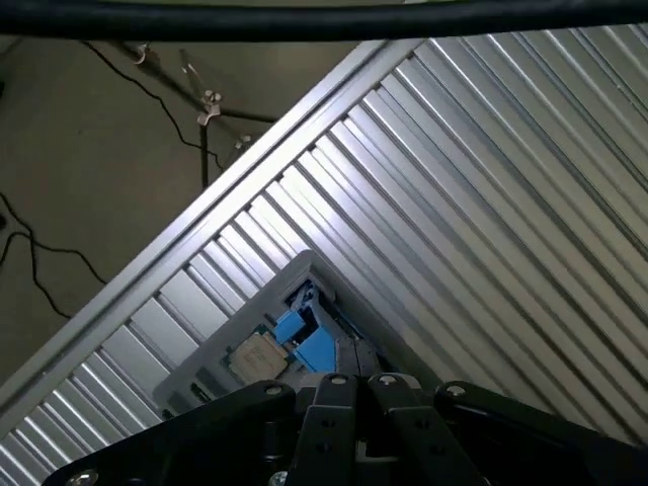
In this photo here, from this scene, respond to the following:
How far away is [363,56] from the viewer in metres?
0.36

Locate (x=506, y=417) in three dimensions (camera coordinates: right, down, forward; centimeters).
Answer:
(4.3, 4.0, 9.3)

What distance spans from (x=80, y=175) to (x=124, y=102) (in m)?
0.27

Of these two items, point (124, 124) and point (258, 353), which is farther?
point (124, 124)

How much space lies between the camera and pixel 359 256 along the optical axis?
0.37 metres

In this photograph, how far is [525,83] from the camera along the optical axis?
1.171 ft

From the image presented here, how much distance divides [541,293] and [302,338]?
0.26 metres

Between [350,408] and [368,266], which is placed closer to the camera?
[350,408]

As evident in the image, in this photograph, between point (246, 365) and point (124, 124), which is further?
point (124, 124)

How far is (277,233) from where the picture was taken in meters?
0.37

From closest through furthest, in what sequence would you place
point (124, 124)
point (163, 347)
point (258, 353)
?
point (258, 353)
point (163, 347)
point (124, 124)

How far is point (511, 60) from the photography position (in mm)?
355

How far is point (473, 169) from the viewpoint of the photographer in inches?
14.18

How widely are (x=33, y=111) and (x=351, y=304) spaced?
1.41 metres

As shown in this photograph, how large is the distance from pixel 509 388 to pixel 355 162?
0.26 m

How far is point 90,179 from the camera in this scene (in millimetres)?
1253

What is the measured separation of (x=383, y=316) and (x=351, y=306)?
0.103 ft

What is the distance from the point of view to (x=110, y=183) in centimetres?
124.7

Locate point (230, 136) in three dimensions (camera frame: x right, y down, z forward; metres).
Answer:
(-0.259, -0.308, 1.102)

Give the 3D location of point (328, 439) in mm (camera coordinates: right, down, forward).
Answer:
(1, 38, 79)

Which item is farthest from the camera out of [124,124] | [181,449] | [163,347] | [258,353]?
[124,124]

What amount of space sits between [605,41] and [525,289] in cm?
23.3

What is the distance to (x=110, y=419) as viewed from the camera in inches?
15.11
